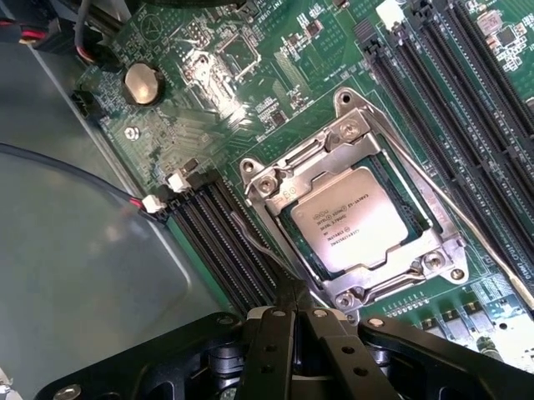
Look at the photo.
[request] From this photo, how wide is the small square silver-topped cpu?
Options: 4.2cm | 2.3cm | 7.8cm
[reply] 4.2cm
[request] Looking at this photo, what's the depth of the green motherboard?
Options: 14.9cm | 4.1cm | 9.7cm | 6.3cm
[reply] 14.9cm
[request] Looking at this photo, what's the depth of the small square silver-topped cpu?
Options: 15.1cm | 4.0cm | 7.8cm | 2.1cm
[reply] 15.1cm
